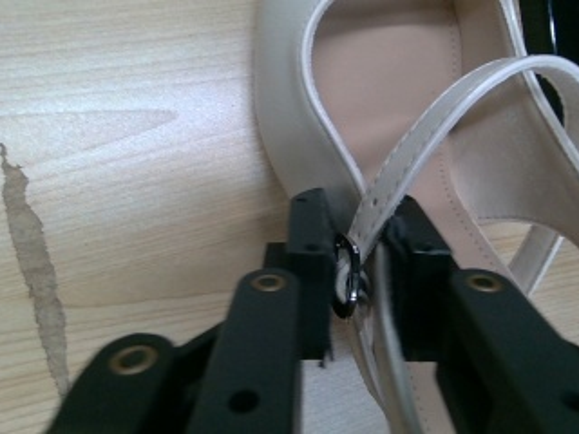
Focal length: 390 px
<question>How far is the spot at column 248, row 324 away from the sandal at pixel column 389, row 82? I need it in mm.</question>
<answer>That's roughly 114 mm.</answer>
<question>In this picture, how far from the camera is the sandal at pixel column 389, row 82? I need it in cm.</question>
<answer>Its depth is about 14.4 cm.</answer>
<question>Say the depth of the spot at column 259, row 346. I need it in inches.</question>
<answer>I'd say 2.3 in.</answer>
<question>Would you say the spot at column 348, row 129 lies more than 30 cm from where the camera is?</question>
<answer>No.</answer>
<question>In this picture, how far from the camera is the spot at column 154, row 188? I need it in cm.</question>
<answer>The spot at column 154, row 188 sits about 13.4 cm away.</answer>
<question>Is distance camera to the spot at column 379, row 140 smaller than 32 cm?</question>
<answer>Yes.</answer>
